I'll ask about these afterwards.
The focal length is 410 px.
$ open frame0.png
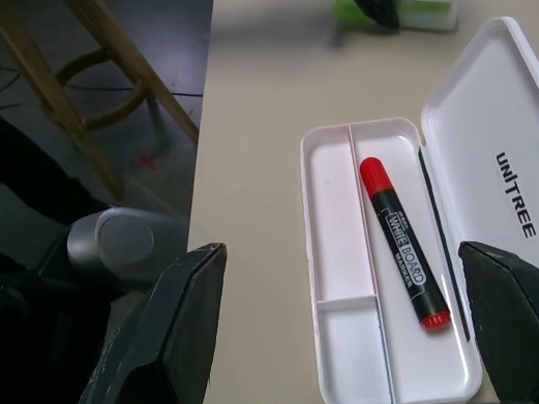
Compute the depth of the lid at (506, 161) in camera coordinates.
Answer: 224 millimeters
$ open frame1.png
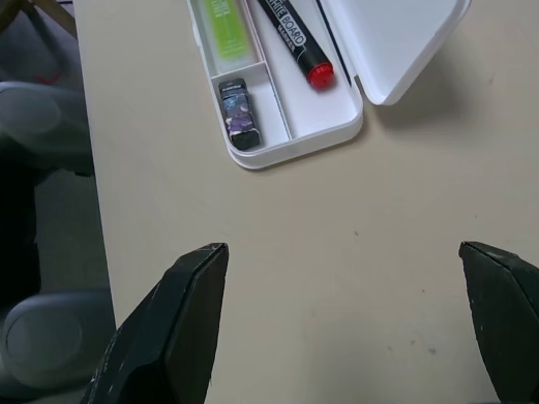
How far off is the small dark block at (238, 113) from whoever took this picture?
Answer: 246 millimeters
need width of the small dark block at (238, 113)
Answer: 18 millimeters
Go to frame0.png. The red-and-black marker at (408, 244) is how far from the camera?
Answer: 248 millimeters
